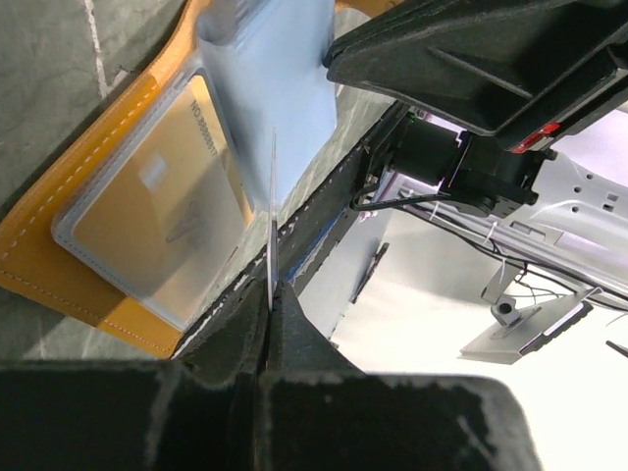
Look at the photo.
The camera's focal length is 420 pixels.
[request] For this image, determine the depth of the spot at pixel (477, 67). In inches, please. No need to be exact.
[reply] 6in.
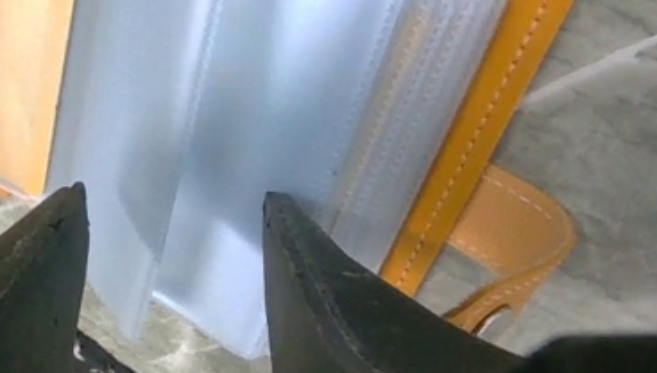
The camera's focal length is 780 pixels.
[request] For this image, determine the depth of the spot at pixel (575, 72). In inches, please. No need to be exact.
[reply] 6in.
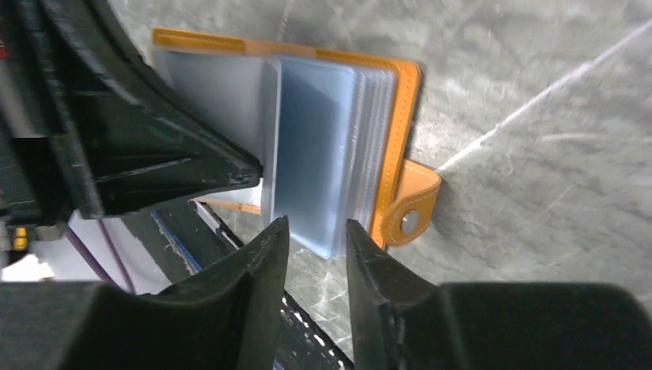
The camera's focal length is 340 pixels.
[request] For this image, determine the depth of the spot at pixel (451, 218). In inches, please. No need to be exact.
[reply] 6in.
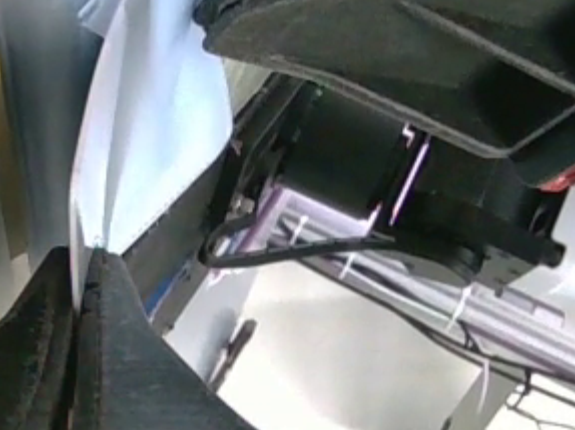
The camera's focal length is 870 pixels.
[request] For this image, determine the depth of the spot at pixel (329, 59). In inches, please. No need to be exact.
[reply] 7in.
